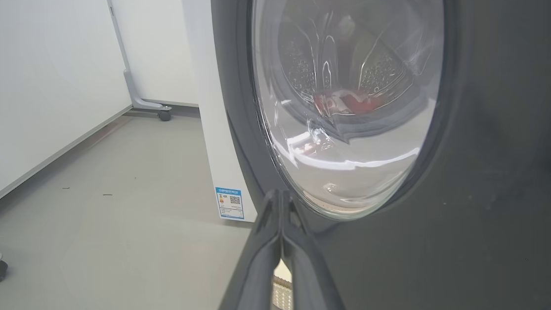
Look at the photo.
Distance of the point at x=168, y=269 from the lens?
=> about 496 millimeters
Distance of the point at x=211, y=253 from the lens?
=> about 545 millimeters
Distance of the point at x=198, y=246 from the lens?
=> about 552 millimeters
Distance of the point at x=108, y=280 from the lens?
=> about 455 millimeters
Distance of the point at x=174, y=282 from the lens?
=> about 478 millimeters
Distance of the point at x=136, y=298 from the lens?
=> about 438 millimeters
